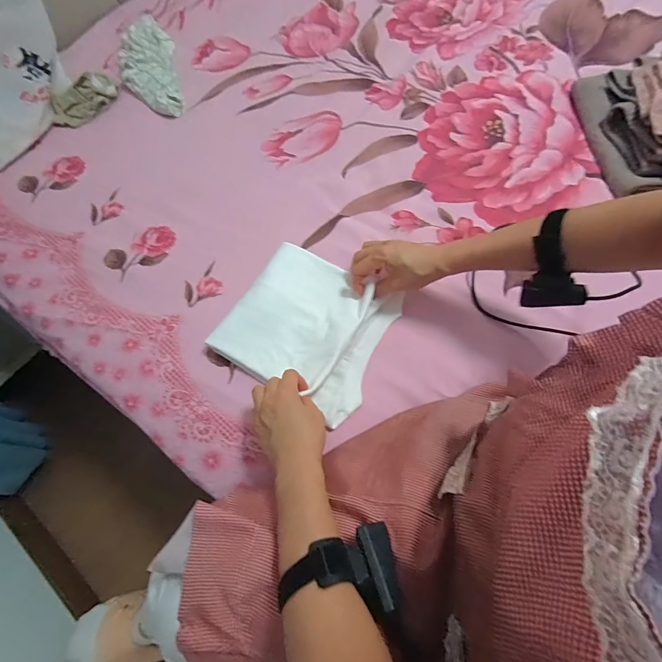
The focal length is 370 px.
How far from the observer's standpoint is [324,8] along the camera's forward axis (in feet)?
2.950

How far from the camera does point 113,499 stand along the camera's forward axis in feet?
3.585

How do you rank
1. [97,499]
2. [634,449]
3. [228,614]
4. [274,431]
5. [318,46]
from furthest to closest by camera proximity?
[97,499] → [318,46] → [274,431] → [228,614] → [634,449]

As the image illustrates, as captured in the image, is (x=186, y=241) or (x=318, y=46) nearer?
(x=186, y=241)

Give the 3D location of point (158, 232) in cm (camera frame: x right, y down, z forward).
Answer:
(-31.6, -18.0, 68.2)

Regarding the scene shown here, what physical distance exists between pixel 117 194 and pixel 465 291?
2.203ft

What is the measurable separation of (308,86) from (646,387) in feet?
2.847

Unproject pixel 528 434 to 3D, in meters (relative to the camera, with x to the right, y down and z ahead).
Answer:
(0.157, 0.082, 0.295)

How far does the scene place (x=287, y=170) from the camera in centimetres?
73.1

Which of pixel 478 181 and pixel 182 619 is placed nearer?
pixel 182 619

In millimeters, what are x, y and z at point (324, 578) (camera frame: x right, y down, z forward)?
(-5, 195, 294)

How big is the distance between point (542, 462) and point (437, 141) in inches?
25.41

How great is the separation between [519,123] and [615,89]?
16.5 centimetres

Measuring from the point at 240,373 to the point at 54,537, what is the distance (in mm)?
844

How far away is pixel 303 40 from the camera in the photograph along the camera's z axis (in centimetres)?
87.5

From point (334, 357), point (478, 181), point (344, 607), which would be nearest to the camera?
point (344, 607)

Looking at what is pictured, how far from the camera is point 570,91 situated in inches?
28.52

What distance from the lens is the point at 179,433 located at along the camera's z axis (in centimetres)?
54.6

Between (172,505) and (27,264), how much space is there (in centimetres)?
83.9

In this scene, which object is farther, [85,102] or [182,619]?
[85,102]

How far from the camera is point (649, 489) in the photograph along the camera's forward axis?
0.160 m

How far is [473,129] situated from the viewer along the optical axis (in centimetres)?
72.0

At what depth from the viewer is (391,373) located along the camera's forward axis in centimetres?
54.9
